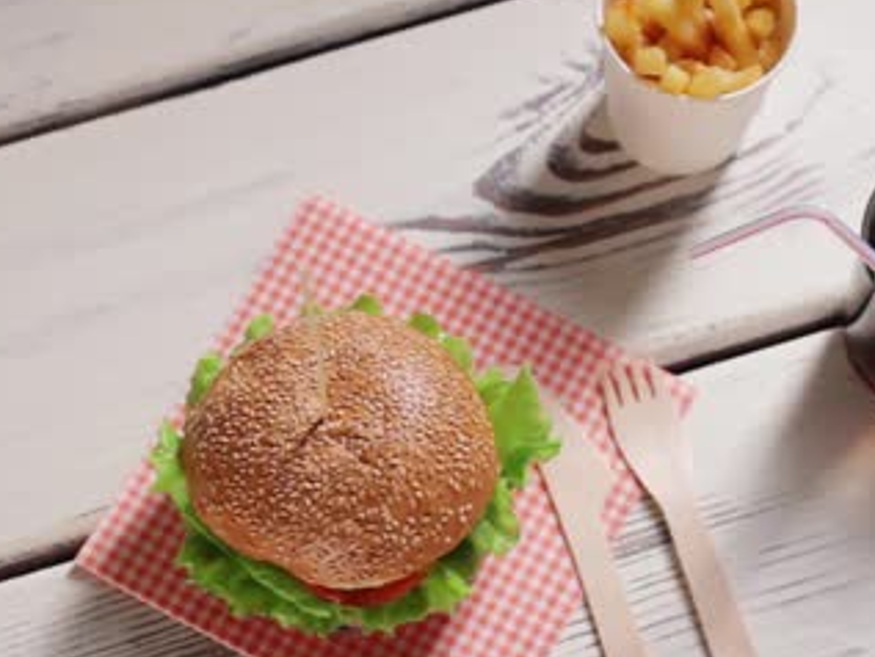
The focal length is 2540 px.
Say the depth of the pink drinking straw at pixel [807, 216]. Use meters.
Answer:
Around 0.835 m
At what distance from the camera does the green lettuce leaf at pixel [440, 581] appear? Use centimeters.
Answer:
Around 83.6 cm
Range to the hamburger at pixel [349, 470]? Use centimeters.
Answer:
Around 80.3 cm
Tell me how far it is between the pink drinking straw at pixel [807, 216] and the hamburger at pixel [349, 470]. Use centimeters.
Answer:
Around 17.3 cm
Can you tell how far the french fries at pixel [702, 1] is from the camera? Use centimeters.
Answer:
Around 83.3 cm
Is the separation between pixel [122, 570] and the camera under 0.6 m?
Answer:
Nope
